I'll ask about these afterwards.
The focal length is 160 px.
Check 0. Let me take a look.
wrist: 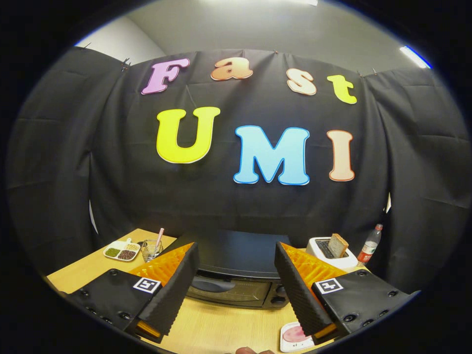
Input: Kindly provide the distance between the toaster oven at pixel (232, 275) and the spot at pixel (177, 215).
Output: 54.8 centimetres
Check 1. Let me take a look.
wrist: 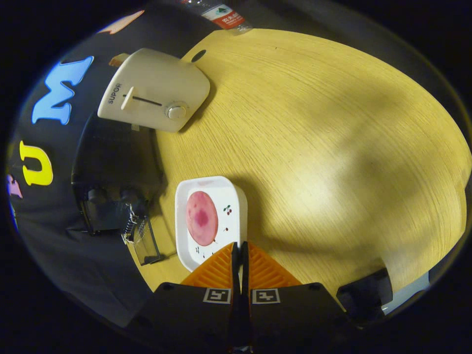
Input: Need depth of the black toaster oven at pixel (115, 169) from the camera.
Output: 22.1 centimetres
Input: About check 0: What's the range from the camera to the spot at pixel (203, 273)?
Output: 26.6 centimetres
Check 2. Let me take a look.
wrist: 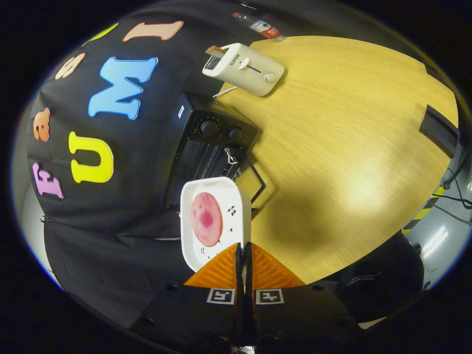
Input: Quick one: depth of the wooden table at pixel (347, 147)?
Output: 18.8 centimetres
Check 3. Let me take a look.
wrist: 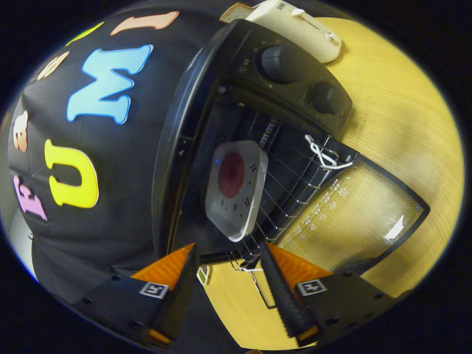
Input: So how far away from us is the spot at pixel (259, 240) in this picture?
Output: 21.7 centimetres
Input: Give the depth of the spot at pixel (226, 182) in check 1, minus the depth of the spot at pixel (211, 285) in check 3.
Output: -22.9 centimetres
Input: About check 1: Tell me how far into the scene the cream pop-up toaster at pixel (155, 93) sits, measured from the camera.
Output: 17.5 centimetres
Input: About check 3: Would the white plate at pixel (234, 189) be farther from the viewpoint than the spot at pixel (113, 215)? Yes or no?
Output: no
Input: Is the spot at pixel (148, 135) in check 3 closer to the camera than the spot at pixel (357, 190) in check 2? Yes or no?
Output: no
